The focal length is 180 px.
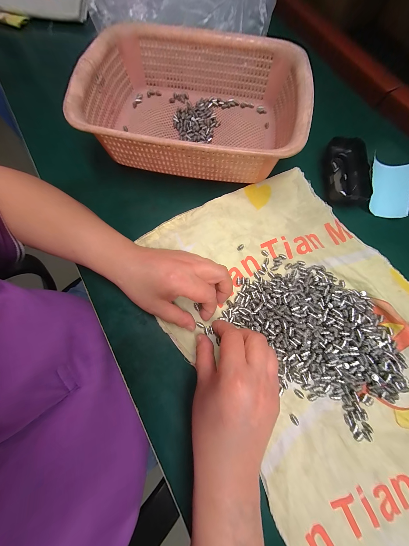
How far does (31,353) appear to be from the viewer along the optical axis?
169mm

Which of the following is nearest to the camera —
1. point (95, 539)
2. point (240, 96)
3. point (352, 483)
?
point (95, 539)

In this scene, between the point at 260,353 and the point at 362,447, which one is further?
the point at 362,447

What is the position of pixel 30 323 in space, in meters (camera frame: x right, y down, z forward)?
(-0.179, 0.051, 0.185)

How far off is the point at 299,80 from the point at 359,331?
32.5 centimetres

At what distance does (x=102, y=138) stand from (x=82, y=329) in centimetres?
23.4

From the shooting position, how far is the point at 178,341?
21.6cm

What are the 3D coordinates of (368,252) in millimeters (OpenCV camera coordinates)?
(226, -28, 249)

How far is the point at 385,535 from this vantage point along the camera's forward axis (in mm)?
172

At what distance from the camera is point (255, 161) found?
0.218 metres

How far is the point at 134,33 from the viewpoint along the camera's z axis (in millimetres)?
260

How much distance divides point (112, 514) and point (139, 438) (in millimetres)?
50

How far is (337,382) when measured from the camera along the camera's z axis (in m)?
0.205

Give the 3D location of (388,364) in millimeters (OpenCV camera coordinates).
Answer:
(210, 105, 205)

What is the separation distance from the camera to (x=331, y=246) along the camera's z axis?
0.826 feet

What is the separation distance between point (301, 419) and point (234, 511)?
0.109m

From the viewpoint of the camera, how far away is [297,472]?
0.184m

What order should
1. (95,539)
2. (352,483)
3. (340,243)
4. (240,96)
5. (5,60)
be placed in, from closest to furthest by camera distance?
(95,539) → (352,483) → (340,243) → (240,96) → (5,60)

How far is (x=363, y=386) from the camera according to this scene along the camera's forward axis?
0.673ft

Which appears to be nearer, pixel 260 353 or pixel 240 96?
pixel 260 353

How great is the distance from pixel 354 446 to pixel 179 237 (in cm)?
30.8

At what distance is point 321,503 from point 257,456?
0.117 m
